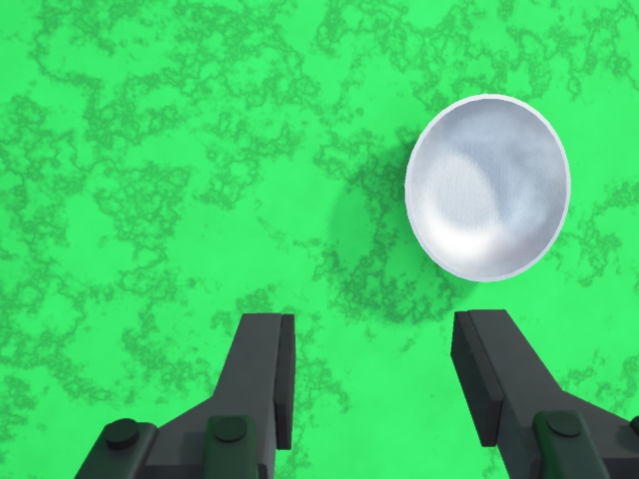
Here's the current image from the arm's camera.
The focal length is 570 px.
1. point (x=125, y=82) vs the bowl located at (x=487, y=188), which is further away
(A) the bowl located at (x=487, y=188)
(B) point (x=125, y=82)
(A)
2. Distance of point (x=390, y=10) from the lens?
(A) 384 mm
(B) 92 mm
(C) 188 mm
(D) 45 mm
(A)
3. How far does point (x=327, y=227) lie from the point of view of this shot?
(A) 99 mm
(B) 50 mm
(C) 195 mm
(D) 384 mm
(D)
4. Between point (x=327, y=227) and the bowl located at (x=487, y=188), how far is it?
(A) 61 mm
(B) 121 mm
(B)
5. Estimate depth: point (x=130, y=145).
(A) 346 mm
(B) 179 mm
(C) 93 mm
(D) 48 mm
(A)
